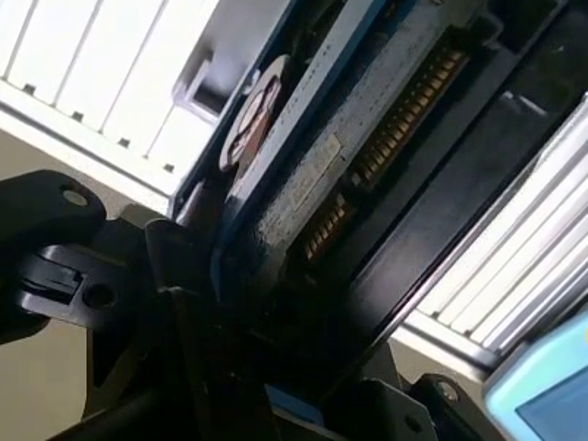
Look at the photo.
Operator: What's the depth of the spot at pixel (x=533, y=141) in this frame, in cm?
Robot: 9.7
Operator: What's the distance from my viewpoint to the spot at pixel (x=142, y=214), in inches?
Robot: 5.3
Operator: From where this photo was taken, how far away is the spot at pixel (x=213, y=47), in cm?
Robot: 42.3
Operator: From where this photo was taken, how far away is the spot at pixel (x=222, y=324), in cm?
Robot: 9.7
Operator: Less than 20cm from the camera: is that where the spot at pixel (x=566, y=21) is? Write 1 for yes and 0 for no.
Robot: 1
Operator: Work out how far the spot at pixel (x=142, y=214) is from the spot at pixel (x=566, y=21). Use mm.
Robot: 91
